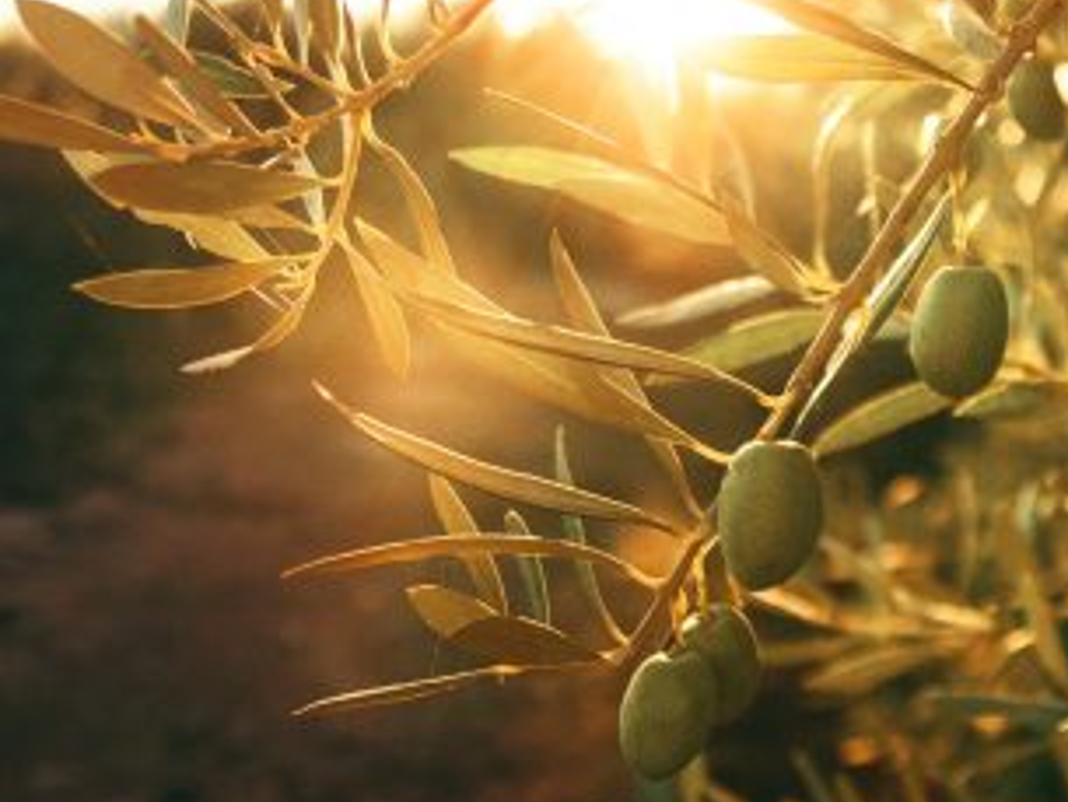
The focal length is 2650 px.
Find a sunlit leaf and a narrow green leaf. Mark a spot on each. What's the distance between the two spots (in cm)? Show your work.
Sunlit leaf: pixel (460, 551), depth ≈ 41.9 cm
Narrow green leaf: pixel (579, 344), depth ≈ 39.8 cm
Gap in the image plane ≈ 3.8 cm
Depth gap = 41.9 - 39.8 = 2.1 cm
Distance = √(gap in the image plane² + depth gap²) = √(3.8² + 2.1²) = 4.3 cm
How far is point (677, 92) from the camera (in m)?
0.481
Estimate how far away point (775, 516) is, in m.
0.398
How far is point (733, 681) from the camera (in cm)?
41.8
